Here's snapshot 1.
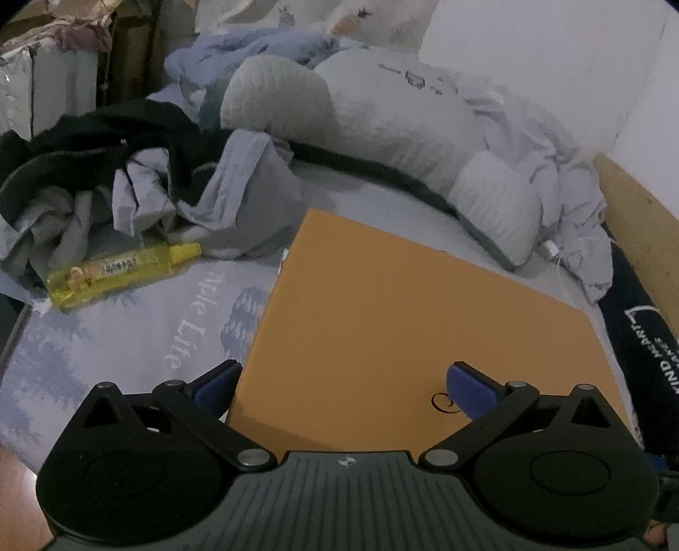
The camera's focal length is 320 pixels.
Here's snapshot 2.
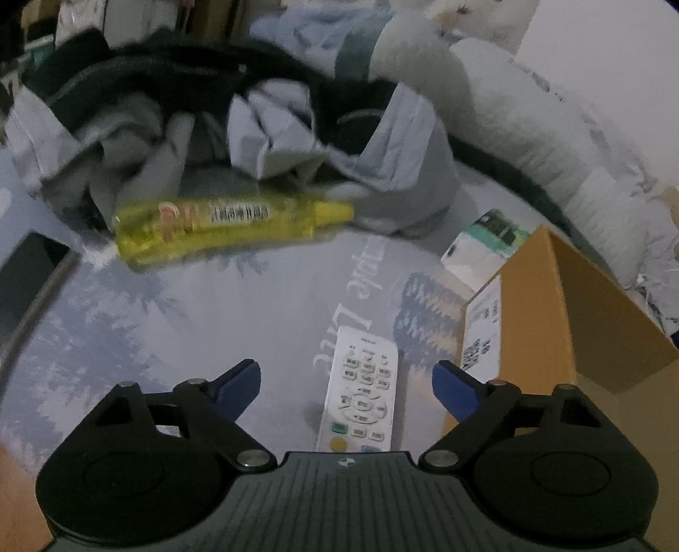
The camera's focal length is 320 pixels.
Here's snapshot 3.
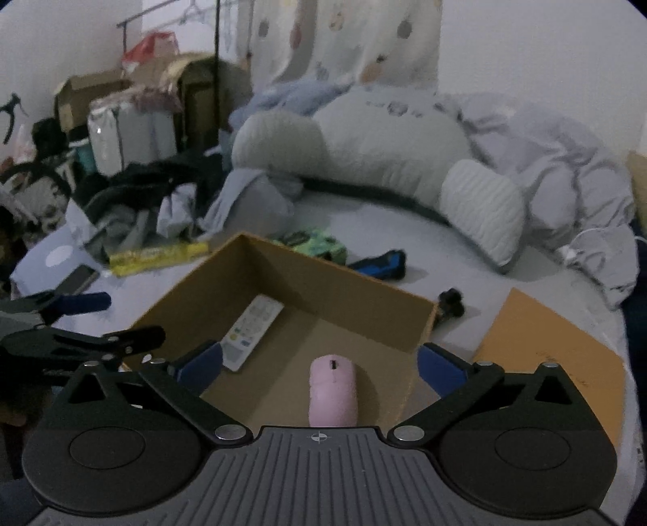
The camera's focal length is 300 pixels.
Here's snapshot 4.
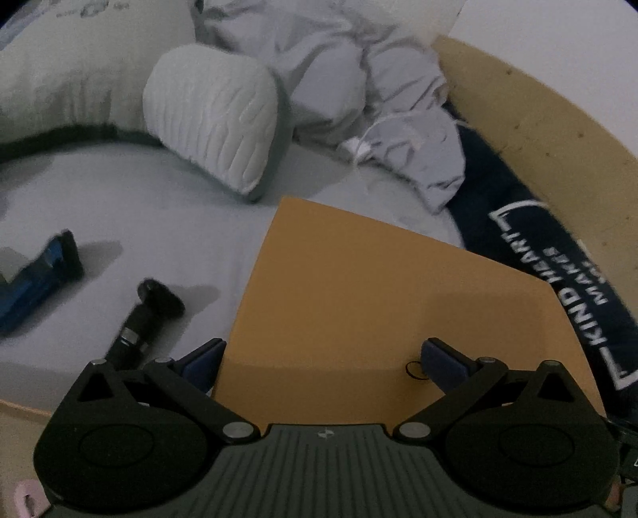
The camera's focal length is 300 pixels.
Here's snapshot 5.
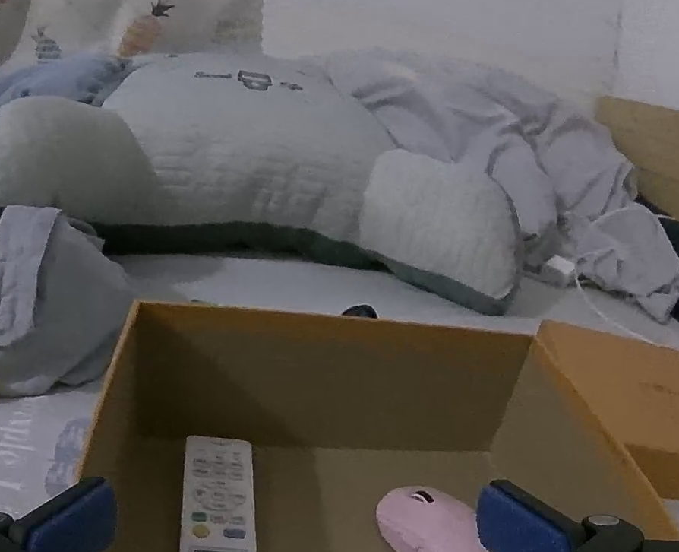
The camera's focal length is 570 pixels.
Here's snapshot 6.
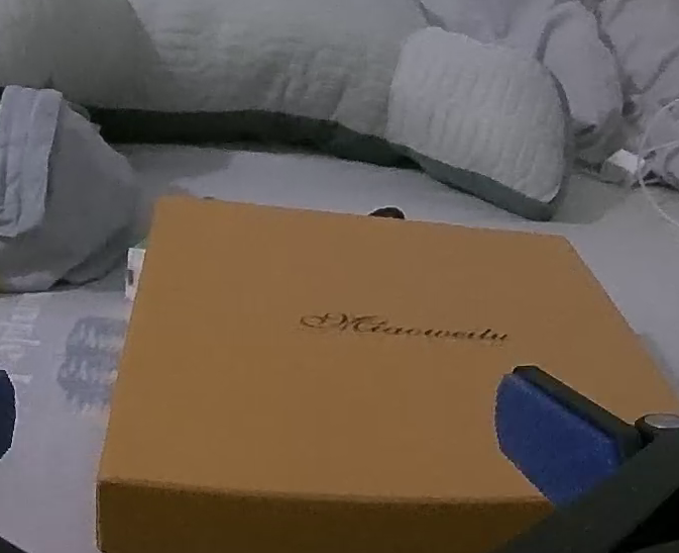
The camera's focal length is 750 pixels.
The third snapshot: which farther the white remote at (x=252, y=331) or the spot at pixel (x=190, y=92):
The spot at pixel (x=190, y=92).
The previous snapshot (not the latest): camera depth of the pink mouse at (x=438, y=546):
12.2 inches.
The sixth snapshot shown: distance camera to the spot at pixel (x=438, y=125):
34.5 inches.
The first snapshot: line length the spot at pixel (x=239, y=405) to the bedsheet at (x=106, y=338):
10.7 inches.
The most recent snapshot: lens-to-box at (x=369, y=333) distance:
15.3 inches.
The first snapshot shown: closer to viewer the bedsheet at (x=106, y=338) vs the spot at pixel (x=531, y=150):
The bedsheet at (x=106, y=338).
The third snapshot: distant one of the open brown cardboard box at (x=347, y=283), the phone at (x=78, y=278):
The phone.
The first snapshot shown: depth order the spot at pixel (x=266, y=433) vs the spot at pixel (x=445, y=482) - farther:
The spot at pixel (x=266, y=433).
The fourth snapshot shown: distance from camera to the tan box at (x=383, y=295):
6.5 inches.
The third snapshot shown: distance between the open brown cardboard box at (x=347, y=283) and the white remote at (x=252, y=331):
5.9 inches.
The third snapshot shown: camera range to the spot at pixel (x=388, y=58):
43.1 inches.
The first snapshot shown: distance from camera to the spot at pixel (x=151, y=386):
10.2 inches.
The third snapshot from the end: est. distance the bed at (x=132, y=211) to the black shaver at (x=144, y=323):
7.1 inches.
